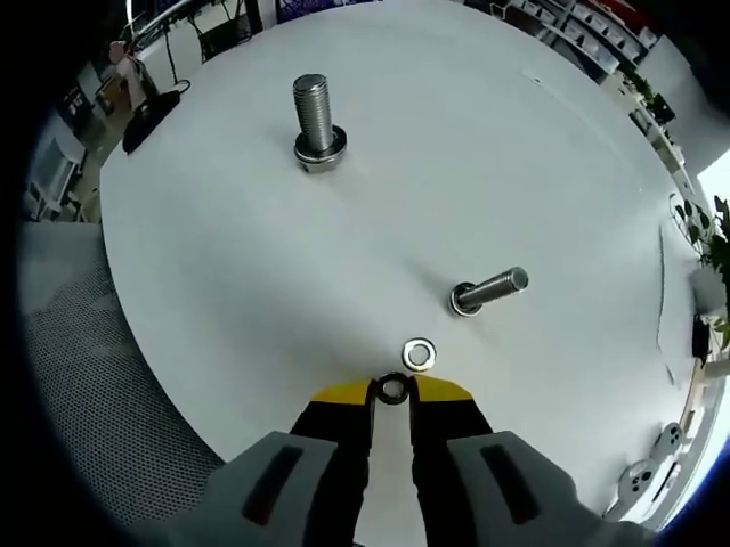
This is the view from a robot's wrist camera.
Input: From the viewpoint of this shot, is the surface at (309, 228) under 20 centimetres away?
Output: Yes.
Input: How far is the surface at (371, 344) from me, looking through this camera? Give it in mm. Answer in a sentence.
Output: The range from the camera to the surface at (371, 344) is 126 millimetres.
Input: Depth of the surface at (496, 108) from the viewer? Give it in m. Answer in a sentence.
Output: The depth of the surface at (496, 108) is 0.191 metres.
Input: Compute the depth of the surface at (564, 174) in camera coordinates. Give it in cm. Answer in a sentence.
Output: The surface at (564, 174) appears at a camera distance of 17.6 centimetres.
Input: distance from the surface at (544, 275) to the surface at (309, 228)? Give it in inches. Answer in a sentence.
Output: The real-world distance between the surface at (544, 275) and the surface at (309, 228) is approximately 6.4 inches.
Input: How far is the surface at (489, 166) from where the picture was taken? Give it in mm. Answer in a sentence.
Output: Along the camera's viewing axis, the surface at (489, 166) is 165 millimetres out.
